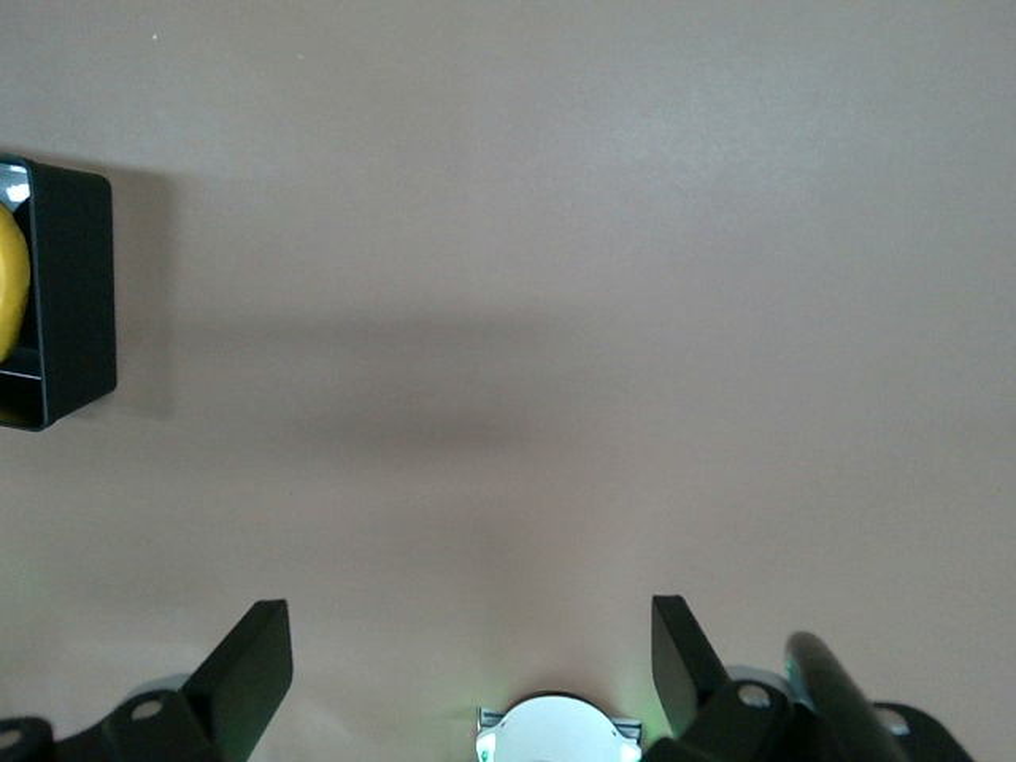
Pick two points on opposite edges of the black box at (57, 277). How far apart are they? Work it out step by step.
Real span: about 22.3 cm
Opposite edges: (57, 169), (57, 418)
Span in pixels = 418 - 169 = 249 px
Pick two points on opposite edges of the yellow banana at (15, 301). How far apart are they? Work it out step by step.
Real span: about 11.9 cm
Opposite edges: (15, 221), (15, 346)
Span in pixels = 346 - 221 = 125 px
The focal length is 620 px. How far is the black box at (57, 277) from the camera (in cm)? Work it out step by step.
Distance from the camera = focal length * real span / span in pixels = 620 * 22.3 / 249 = 55.5 cm
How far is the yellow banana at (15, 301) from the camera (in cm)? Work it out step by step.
Distance from the camera = focal length * real span / span in pixels = 620 * 11.9 / 125 = 59.0 cm
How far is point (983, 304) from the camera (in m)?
0.537
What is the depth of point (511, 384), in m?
0.604
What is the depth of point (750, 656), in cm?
65.3
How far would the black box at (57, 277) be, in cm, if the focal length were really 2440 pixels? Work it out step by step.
Distance from the camera = focal length * real span / span in pixels = 2440 * 22.3 / 249 = 218.5 cm
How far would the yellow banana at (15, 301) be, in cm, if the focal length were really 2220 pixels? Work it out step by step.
Distance from the camera = focal length * real span / span in pixels = 2220 * 11.9 / 125 = 211.3 cm
